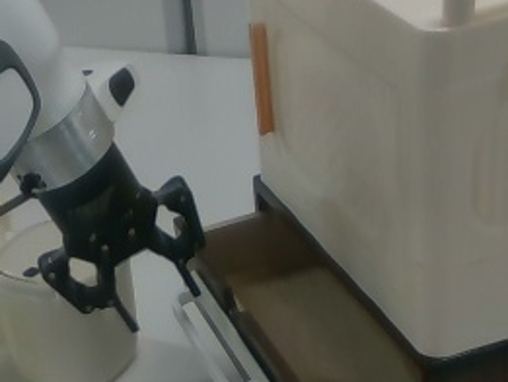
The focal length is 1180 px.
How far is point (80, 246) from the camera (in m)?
0.95
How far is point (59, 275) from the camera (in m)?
0.96
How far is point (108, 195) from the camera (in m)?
0.90
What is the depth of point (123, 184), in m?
0.91
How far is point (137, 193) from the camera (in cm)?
92.6
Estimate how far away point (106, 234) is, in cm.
94.8
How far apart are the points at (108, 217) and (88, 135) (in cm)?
7.2
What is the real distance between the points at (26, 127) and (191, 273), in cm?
25.3
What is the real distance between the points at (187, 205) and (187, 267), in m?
0.06
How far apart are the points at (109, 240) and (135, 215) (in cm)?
2.9
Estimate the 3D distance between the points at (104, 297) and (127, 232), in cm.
6.7
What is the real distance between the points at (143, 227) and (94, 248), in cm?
4.3
